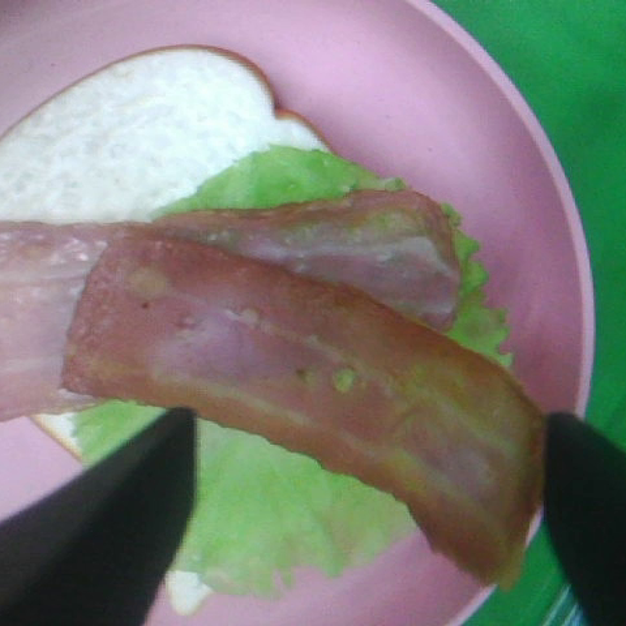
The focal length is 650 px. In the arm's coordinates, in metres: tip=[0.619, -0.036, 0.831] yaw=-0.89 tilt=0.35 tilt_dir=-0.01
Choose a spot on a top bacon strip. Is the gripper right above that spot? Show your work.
Top bacon strip: at (311, 378)
Where the gripper would land: (375, 458)
Gap right in the image: about -0.011 m
Gap up in the image: about 0.014 m
Image right, in the arm's axes = (cos(yaw), sin(yaw)) = (cos(-0.89), sin(-0.89)) = (0.629, -0.777)
Image up, in the arm's axes = (-sin(yaw), cos(yaw)) = (0.777, 0.629)
Move = gap right * image right + gap up * image up = -0.011 * (0.629, -0.777) + 0.014 * (0.777, 0.629) = (0.004, 0.017) m
Target = tip + move = (0.619, -0.036) + (0.004, 0.017) = (0.623, -0.019) m
Length of the move = sqrt(0.004^2 + 0.017^2) = 0.017 m
Lined up (within 0.02 m)? 0.017 < 0.02, so yes
